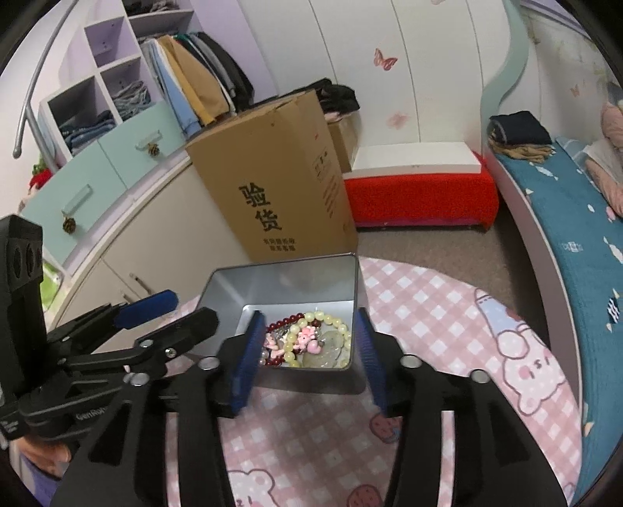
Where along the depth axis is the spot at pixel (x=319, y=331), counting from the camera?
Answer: Roughly 21.4 cm from the viewpoint.
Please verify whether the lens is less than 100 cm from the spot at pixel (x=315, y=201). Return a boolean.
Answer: True
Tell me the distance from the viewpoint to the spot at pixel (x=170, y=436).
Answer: Approximately 17.7 cm.
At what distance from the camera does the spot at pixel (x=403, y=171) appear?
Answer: 101.3 cm, roughly.
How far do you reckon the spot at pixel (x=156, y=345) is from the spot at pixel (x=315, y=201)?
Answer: Roughly 75.7 cm in a straight line.
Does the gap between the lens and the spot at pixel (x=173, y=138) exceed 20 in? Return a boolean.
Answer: True
